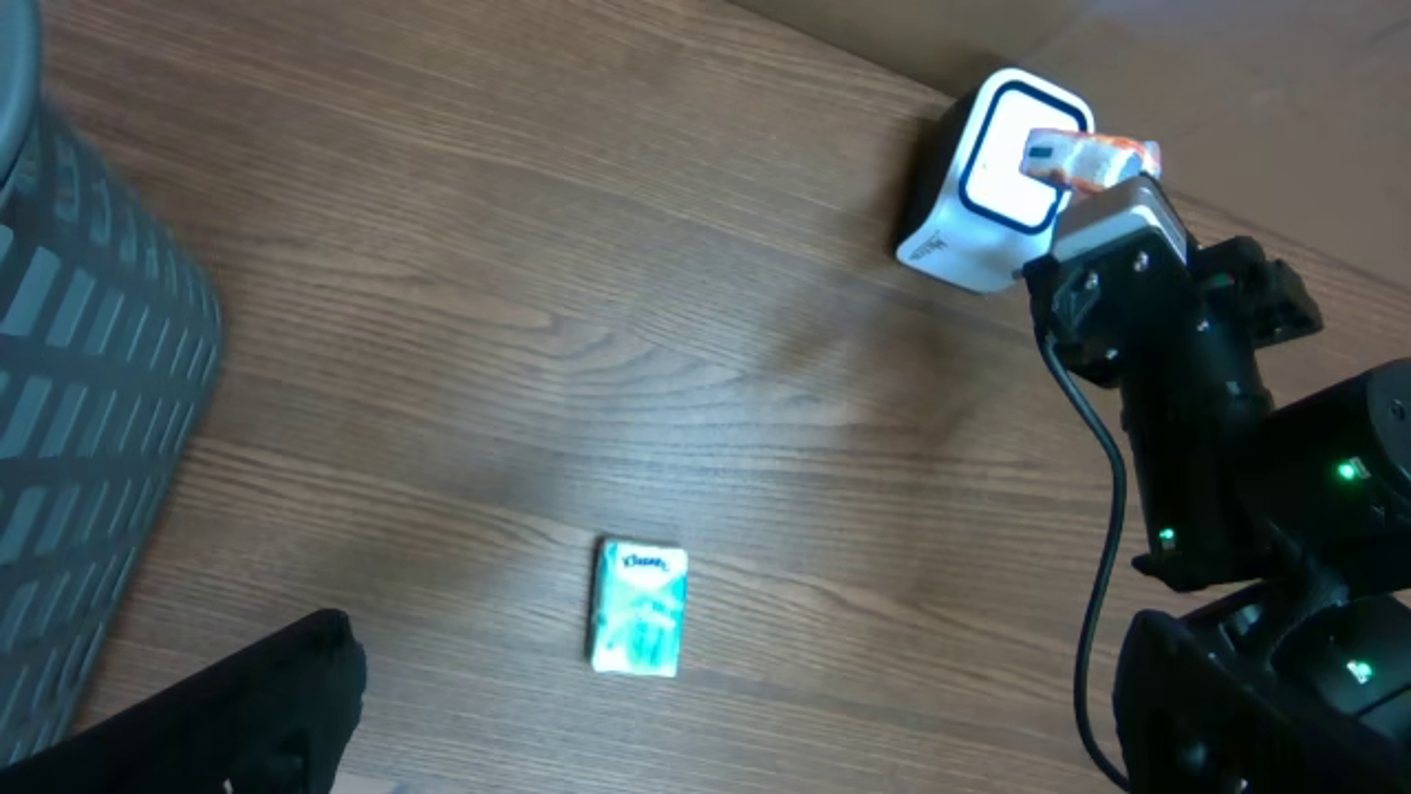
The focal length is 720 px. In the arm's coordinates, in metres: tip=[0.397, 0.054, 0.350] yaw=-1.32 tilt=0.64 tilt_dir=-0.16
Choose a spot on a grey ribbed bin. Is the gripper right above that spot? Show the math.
Grey ribbed bin: at (111, 307)
Going straight down, the gripper lands at: (541, 521)
Error right in the image ≈ -0.160 m
Error up in the image ≈ 0.081 m
Image right, in the arm's axes = (cos(yaw), sin(yaw)) = (cos(-1.32), sin(-1.32)) = (0.248, -0.969)
Image up, in the arm's axes = (-sin(yaw), cos(yaw)) = (0.969, 0.248)
Move = error right × image right + error up × image up = -0.160 × (0.248, -0.969) + 0.081 × (0.969, 0.248) = (0.039, 0.175) m
Goal = tip + move = (0.397, 0.054) + (0.039, 0.175) = (0.436, 0.229) m
Distance to move = √(0.039² + 0.175²) = 0.179 m
Lined up (within 0.02 m)? 0.179 ≥ 0.02, so no
